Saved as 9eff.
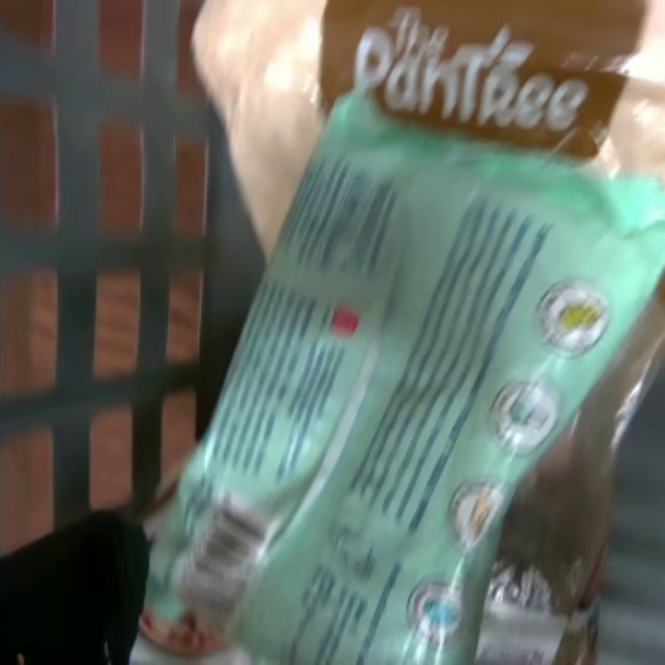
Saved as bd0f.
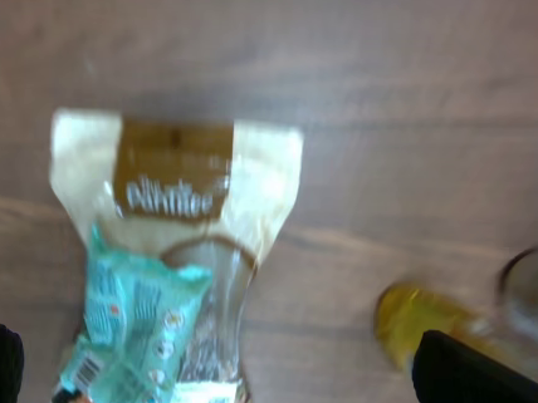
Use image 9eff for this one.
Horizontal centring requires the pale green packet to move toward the left.
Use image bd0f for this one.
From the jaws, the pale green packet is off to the left as seen in the photo.
